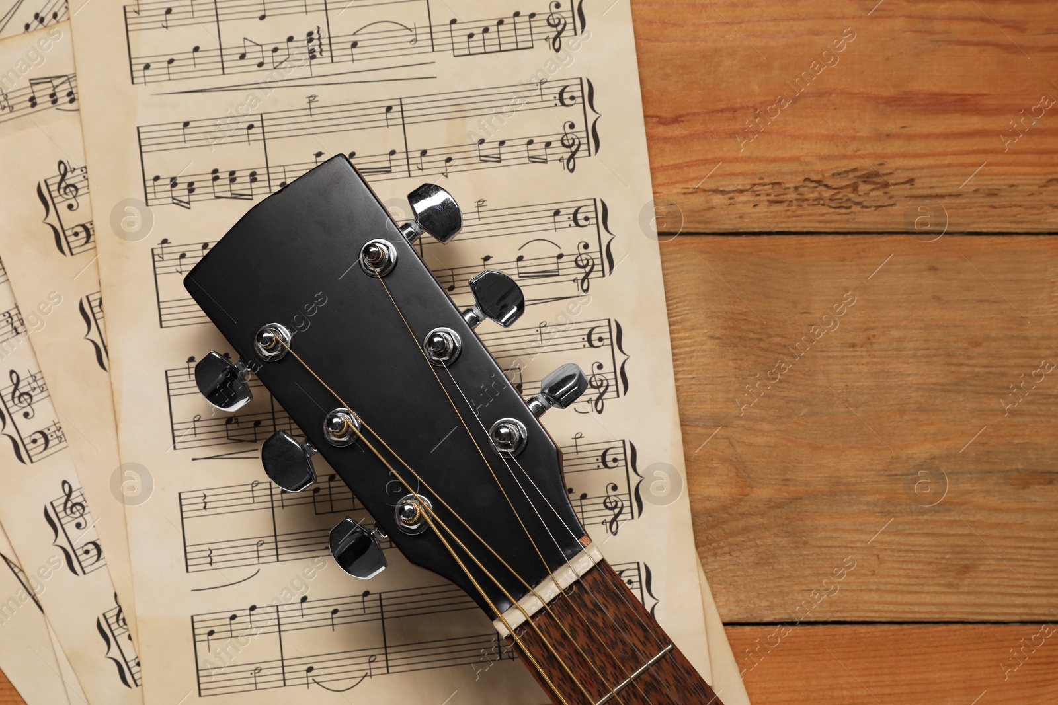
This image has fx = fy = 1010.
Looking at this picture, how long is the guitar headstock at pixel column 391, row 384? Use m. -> Approx. 0.163 m.
